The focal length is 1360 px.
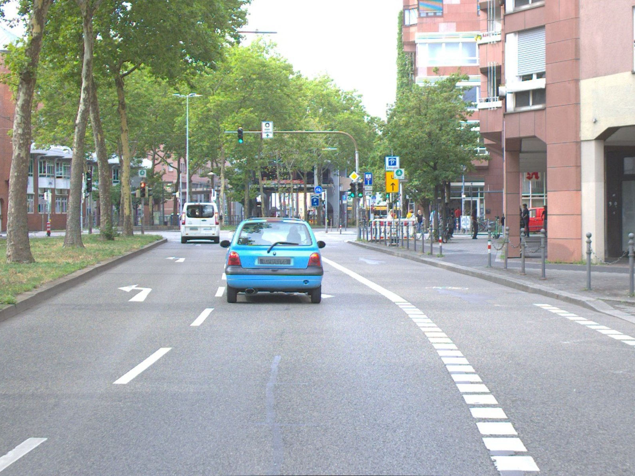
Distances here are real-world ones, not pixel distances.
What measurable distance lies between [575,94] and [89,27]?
67.7ft

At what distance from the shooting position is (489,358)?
560 inches

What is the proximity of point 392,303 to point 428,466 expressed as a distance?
14.2 metres

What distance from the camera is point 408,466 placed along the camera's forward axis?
823 centimetres

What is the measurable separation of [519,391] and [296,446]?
3229 mm

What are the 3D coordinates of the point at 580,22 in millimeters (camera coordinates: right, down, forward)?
(6708, -5442, 34569)

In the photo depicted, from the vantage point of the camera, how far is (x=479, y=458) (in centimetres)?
853

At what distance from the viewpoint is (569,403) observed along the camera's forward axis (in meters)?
11.0

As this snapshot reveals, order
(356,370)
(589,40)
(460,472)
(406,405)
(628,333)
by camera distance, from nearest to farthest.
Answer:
(460,472)
(406,405)
(356,370)
(628,333)
(589,40)

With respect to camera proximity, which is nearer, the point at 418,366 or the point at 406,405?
the point at 406,405

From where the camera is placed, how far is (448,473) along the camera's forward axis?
319 inches

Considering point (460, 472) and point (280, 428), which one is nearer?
point (460, 472)

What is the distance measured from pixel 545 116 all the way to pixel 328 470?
94.7ft

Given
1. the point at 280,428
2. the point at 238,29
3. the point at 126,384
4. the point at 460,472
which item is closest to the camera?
the point at 460,472

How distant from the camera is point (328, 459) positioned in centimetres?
848

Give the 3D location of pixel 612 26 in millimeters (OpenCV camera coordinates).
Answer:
(7315, -5201, 33603)

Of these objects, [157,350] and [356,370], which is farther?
[157,350]

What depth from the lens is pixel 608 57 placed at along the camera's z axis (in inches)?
1332

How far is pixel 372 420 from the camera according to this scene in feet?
32.8

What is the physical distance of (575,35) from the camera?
3486cm

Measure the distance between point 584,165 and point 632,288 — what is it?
33.2 ft

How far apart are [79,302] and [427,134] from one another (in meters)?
39.7

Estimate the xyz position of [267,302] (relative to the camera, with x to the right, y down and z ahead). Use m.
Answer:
(-0.83, 1.05, 22.43)
